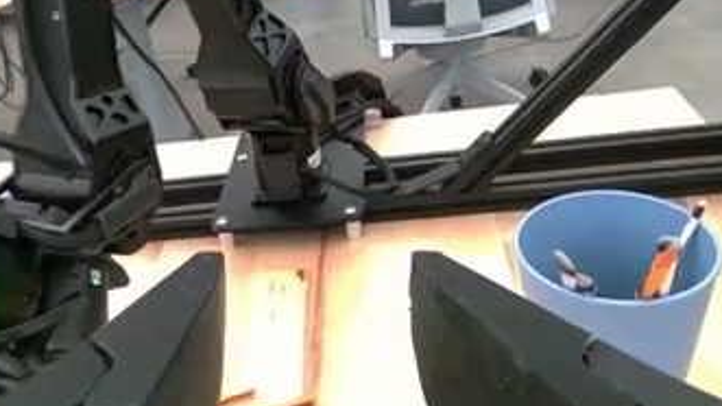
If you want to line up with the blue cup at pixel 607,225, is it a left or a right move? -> Right
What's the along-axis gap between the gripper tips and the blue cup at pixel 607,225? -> 9.2 inches
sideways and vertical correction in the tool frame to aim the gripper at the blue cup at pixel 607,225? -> Right 6.7 inches and down 3.8 inches
